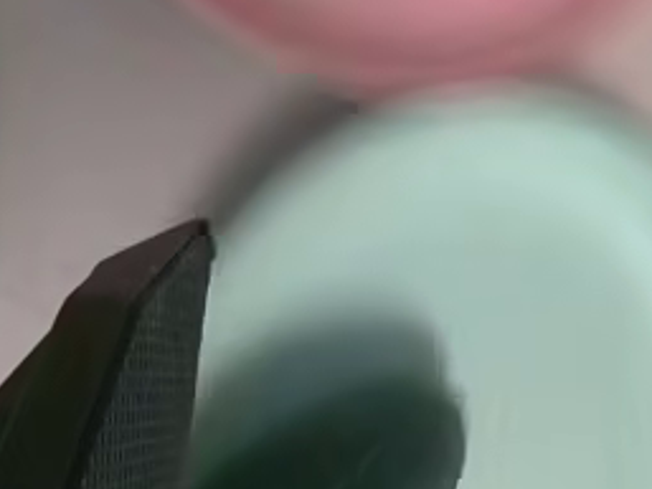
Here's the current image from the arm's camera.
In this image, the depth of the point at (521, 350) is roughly twenty-seven centimetres.
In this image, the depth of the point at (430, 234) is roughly twenty-five centimetres.
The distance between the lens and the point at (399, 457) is twenty-five centimetres.
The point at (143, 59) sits twenty-three centimetres from the camera.
